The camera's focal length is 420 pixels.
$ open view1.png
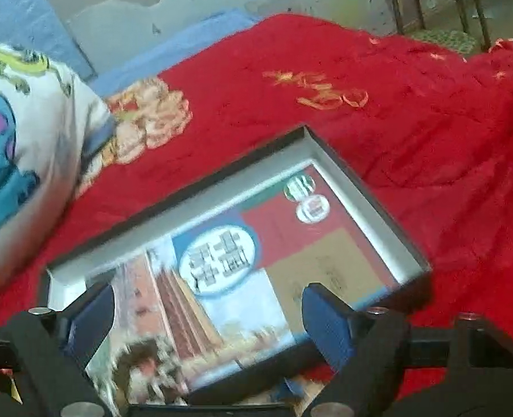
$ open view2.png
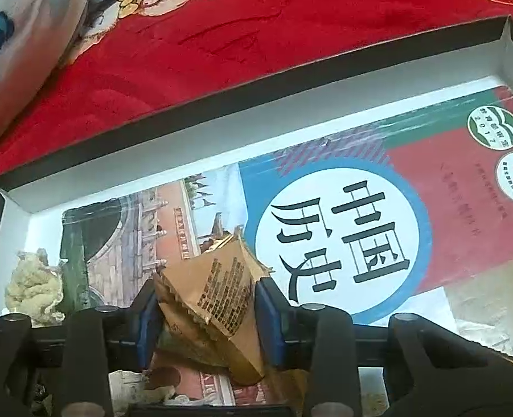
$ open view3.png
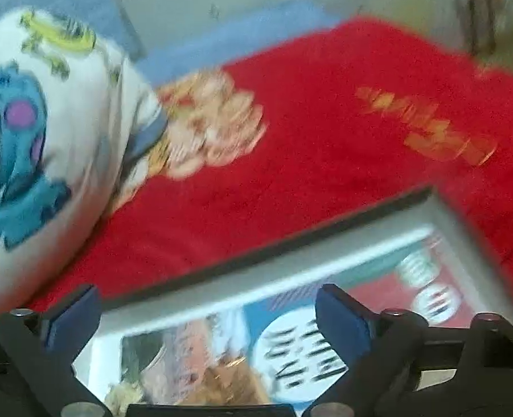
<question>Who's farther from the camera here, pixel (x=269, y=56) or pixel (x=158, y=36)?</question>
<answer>pixel (x=158, y=36)</answer>
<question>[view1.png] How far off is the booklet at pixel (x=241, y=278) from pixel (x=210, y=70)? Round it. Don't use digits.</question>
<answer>forty-seven centimetres</answer>
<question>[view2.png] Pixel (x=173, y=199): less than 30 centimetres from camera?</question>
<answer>yes</answer>
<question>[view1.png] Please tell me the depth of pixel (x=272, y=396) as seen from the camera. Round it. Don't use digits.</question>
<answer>twenty-six centimetres</answer>
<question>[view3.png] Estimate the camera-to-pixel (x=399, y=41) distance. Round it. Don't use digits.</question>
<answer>sixty centimetres</answer>
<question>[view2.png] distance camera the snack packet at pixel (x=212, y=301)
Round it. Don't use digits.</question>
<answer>thirteen centimetres</answer>
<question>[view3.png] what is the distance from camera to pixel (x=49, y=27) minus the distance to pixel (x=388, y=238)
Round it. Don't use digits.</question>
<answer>thirteen centimetres</answer>
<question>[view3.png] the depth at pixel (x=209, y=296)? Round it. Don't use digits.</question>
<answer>thirty-three centimetres</answer>
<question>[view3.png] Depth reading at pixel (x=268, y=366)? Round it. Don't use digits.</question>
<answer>twenty-eight centimetres</answer>
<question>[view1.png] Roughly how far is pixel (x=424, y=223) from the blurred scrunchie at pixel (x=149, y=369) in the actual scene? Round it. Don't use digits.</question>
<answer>twenty-five centimetres</answer>
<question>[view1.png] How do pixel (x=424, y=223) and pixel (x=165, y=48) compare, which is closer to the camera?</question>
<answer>pixel (x=424, y=223)</answer>
